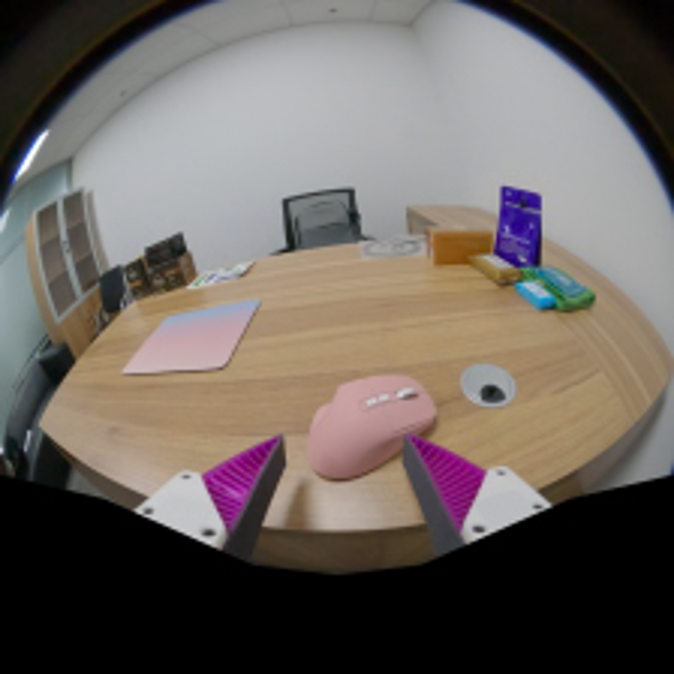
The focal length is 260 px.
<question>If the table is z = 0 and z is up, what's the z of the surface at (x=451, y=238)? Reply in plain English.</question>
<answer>Measured up from the table, the surface at (x=451, y=238) is at 6.0 centimeters.</answer>
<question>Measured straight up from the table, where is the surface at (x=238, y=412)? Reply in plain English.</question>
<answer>The surface at (x=238, y=412) is 0.0 centimeters above the table.</answer>
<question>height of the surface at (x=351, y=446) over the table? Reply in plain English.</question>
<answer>The surface at (x=351, y=446) is 2.6 centimeters above the table.</answer>
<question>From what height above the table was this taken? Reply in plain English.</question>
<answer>The lens's height over the table is 20.4 centimeters.</answer>
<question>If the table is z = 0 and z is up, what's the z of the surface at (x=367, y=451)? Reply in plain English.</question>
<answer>The surface at (x=367, y=451) is 2.1 centimeters above the table.</answer>
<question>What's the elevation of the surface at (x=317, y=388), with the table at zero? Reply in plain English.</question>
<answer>Measured up from the table, the surface at (x=317, y=388) is at 0.0 centimeters.</answer>
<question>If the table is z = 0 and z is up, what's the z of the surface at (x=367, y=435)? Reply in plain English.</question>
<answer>Measured up from the table, the surface at (x=367, y=435) is at 3.1 centimeters.</answer>
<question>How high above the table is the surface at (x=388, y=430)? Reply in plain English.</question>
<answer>The surface at (x=388, y=430) is 2.8 centimeters above the table.</answer>
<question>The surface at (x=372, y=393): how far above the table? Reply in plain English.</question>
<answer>Relative to the table, the height of the surface at (x=372, y=393) is 4.3 centimeters.</answer>
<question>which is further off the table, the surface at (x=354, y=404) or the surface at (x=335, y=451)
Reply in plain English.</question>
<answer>Of the surface at (x=354, y=404) and the surface at (x=335, y=451), the surface at (x=354, y=404) is higher.</answer>
